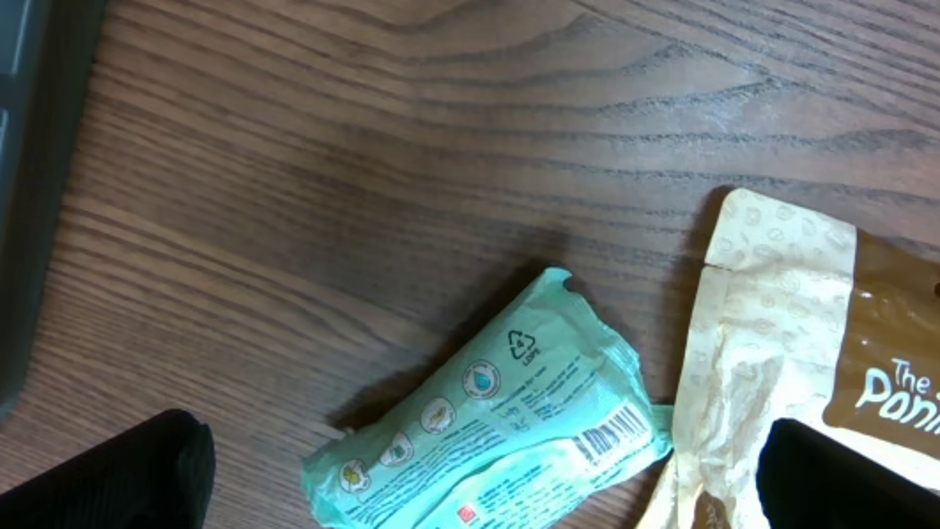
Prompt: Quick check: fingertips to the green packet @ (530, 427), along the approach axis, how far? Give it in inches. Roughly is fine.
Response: 3in

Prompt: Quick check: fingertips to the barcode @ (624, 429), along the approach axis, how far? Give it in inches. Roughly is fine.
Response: 3in

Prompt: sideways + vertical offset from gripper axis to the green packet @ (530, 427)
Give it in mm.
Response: 18mm right, then 70mm down

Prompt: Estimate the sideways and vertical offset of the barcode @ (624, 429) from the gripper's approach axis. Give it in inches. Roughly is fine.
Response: 2in right, then 3in down

